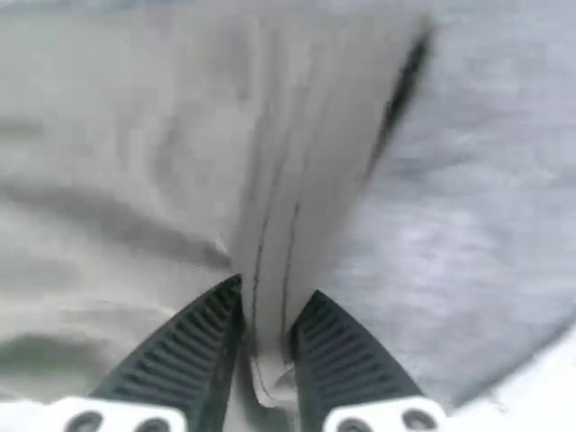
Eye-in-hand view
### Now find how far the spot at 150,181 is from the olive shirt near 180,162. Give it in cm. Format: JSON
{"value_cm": 1.2}

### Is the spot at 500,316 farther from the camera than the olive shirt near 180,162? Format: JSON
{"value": true}

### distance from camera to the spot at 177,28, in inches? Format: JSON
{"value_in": 4.5}

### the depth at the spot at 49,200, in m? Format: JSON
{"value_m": 0.137}

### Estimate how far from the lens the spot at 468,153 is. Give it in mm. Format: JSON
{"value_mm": 131}

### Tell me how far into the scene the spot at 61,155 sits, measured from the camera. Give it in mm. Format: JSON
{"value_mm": 131}

